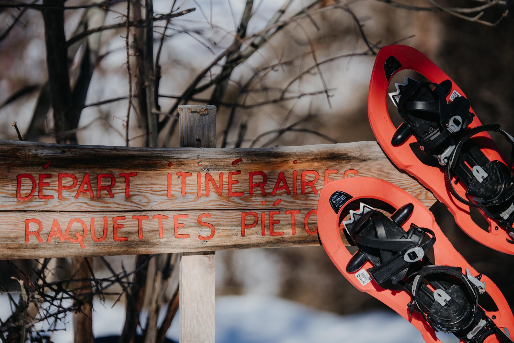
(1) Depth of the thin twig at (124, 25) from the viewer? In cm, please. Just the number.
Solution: 106
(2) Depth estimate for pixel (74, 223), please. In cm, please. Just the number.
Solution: 81
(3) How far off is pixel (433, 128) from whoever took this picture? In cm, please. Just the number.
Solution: 88
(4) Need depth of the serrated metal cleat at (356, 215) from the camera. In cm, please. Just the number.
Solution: 87
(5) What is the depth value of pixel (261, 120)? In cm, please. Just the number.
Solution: 148
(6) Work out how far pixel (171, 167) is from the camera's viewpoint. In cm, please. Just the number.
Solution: 84
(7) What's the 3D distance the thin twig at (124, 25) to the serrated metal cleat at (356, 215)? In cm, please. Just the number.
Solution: 65
